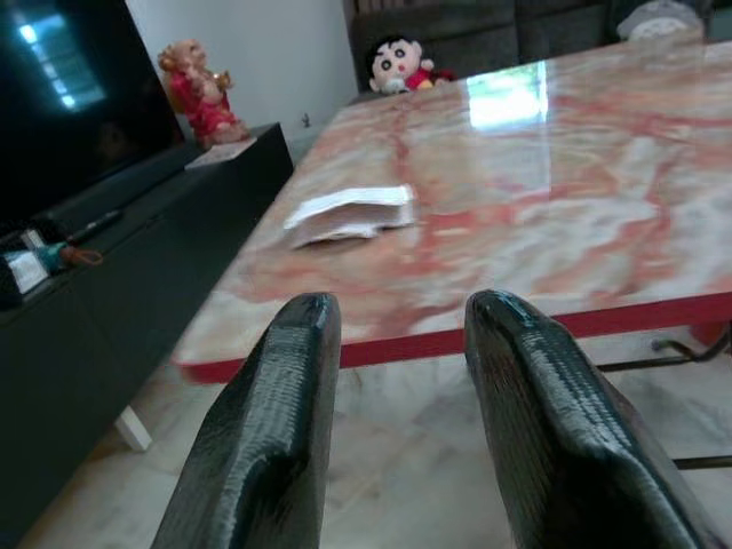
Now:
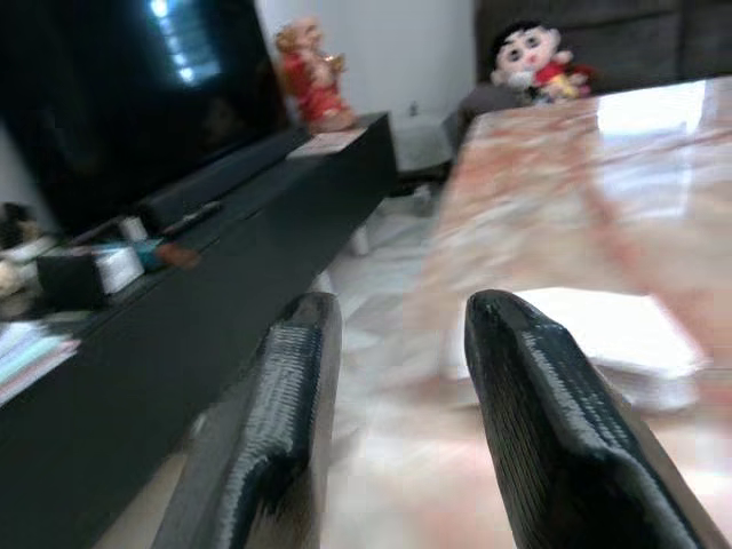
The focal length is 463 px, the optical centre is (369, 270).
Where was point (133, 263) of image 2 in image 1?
[38, 266]
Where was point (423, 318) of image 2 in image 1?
[269, 223]
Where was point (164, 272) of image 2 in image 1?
[69, 273]
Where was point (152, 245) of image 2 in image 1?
[56, 248]
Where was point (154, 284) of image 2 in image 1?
[62, 282]
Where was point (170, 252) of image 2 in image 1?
[75, 254]
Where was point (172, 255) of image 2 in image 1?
[77, 257]
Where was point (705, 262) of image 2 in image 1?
[447, 166]
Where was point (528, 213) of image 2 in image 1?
[354, 160]
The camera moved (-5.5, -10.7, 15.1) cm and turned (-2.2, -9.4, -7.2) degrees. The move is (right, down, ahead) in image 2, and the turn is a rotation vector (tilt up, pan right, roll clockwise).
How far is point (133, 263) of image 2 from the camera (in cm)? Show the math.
Same point in image 1: (38, 266)
Lens distortion: small
With the camera's turn undone = (38, 266) rotated by (2.2, 9.4, 7.2) degrees = (145, 216)
Parallax in y = 216 − 263 = -47 px
Pixels from centre = 216 − 270 = -54 px
Depth = (focal length × move down − pixels from centre × move ahead) / parallax = (463 × (-10.7) − (-54) × 15.1) / (-47) = (-4954.1 − (-815.4)) / (-47) = -4138.7 / (-47) = 88.1 cm
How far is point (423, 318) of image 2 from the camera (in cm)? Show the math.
Same point in image 1: (269, 223)
Lens distortion: small
With the camera's turn undone = (269, 223) rotated by (2.2, 9.4, 7.2) degrees = (354, 199)
Parallax in y = 199 − 318 = -119 px
Pixels from centre = 199 − 270 = -71 px
Depth = (focal length × move down − pixels from centre × move ahead) / parallax = (463 × (-10.7) − (-71) × 15.1) / (-119) = (-4954.1 − (-1072.1)) / (-119) = -3882 / (-119) = 32.6 cm
